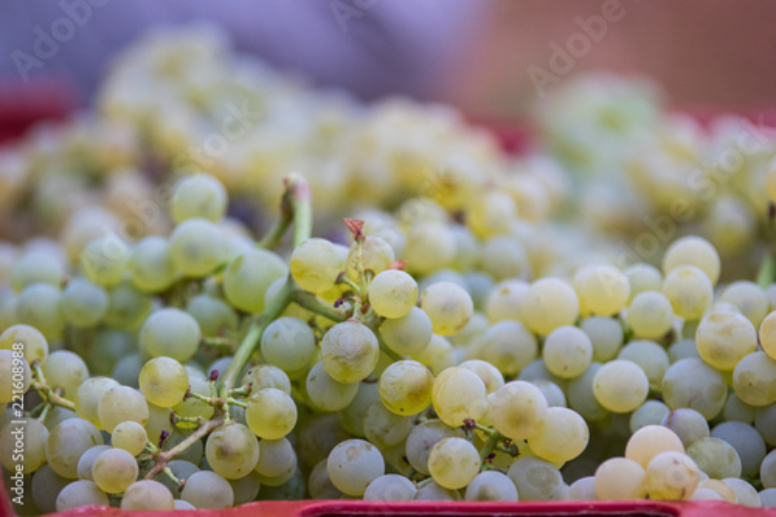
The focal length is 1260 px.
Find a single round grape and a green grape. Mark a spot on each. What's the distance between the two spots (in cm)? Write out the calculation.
Single round grape: at (169, 334), depth ≈ 28.5 cm
Green grape: at (252, 278), depth ≈ 29.1 cm
Difference across the image ≈ 2.2 cm
Depth difference = 29.1 - 28.5 = 0.6 cm
Total distance = sqrt(difference across the image^2 + depth difference^2) = sqrt(2.2^2 + 0.6^2) = 2.3 cm
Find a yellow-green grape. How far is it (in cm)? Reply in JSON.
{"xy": [349, 351], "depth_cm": 26.1}
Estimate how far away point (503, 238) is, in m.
0.346
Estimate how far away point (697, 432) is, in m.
0.268
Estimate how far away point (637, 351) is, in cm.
28.8
